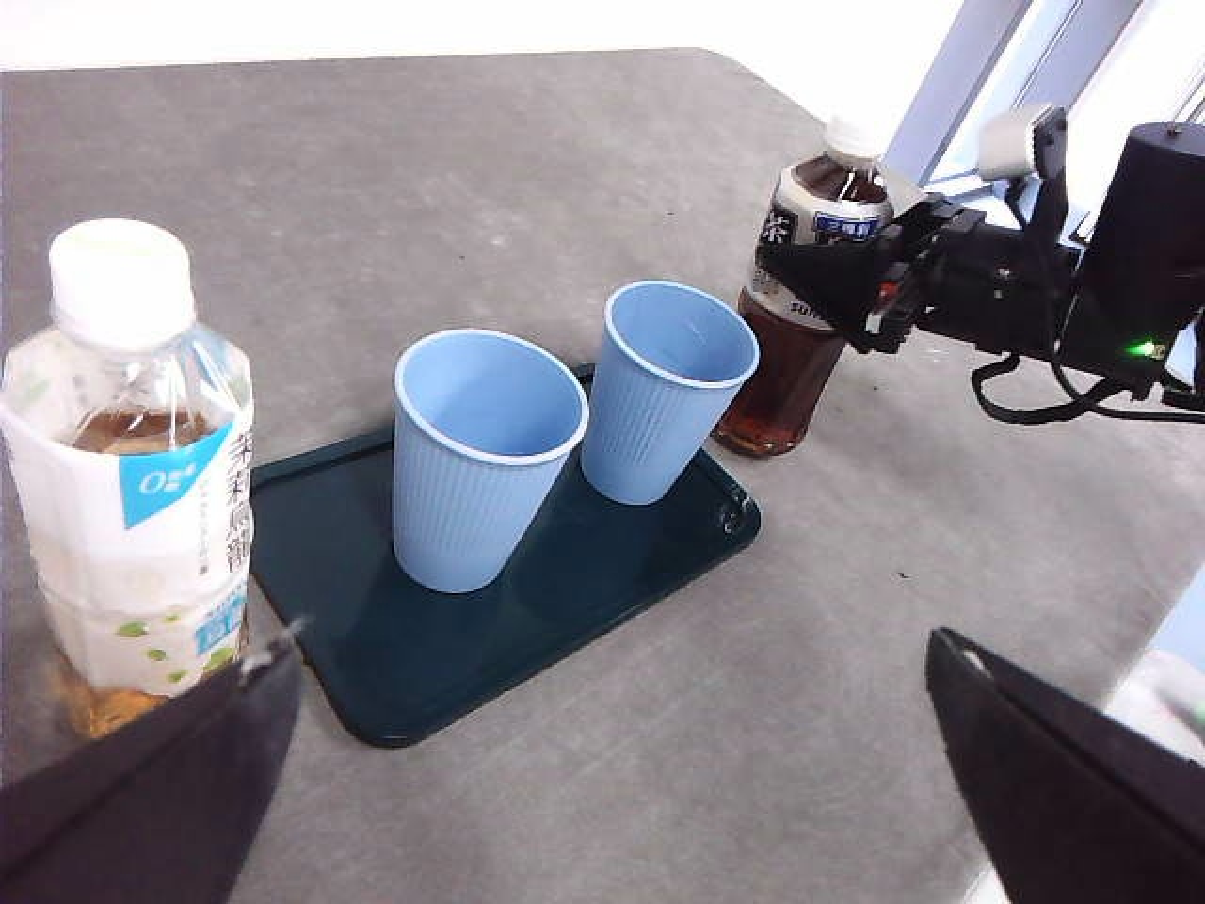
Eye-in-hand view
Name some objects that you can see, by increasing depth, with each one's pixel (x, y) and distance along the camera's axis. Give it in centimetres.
- white labeled plastic bottle: [127, 422], 21.9 cm
- black tray: [398, 660], 38.7 cm
- light blue cup: [486, 422], 41.8 cm
- white labeled plastic bottle: [838, 194], 45.9 cm
- light blue cup: [673, 356], 49.1 cm

